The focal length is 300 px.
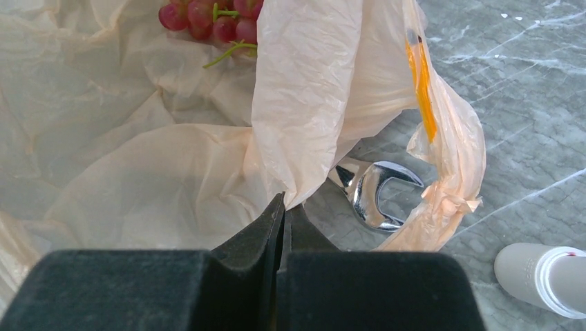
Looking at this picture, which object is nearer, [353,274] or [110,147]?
[353,274]

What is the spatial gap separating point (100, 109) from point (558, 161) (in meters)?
0.340

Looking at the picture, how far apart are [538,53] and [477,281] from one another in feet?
0.564

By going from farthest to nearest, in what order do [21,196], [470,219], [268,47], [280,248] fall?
[21,196] → [470,219] → [268,47] → [280,248]

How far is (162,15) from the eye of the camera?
23.6cm

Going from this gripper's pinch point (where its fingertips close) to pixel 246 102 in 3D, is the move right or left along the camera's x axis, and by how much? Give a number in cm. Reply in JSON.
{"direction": "left", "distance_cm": 3.3}

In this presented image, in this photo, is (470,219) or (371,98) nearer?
(371,98)

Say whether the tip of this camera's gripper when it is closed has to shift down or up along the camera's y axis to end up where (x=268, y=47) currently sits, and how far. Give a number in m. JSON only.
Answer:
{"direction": "up", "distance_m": 0.061}

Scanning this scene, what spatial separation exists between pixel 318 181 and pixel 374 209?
0.312ft

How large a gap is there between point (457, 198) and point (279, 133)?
6.9cm

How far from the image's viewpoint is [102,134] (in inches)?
9.26

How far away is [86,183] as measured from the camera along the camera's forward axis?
22.0cm

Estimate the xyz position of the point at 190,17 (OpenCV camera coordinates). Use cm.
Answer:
(-8.4, -11.4, 23.2)

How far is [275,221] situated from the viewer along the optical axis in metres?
0.105

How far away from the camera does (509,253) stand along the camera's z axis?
174 mm

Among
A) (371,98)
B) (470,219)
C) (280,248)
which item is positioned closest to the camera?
(280,248)

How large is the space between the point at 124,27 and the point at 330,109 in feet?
0.751

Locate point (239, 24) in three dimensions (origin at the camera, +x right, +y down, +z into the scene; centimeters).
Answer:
(-4.4, -10.5, 22.5)

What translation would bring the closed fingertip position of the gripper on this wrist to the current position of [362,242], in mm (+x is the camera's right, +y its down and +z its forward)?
(49, 34, 52)

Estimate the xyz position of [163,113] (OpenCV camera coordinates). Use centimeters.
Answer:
(-10.5, -3.9, 23.2)

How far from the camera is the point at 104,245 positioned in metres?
0.214

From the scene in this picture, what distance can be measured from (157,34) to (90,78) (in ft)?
0.214

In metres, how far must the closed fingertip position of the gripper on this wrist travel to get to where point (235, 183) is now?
0.057

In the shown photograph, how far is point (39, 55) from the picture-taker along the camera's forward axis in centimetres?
24.7

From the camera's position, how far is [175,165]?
0.690 ft

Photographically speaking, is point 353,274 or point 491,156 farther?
point 491,156

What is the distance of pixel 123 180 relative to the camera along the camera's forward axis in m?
0.217
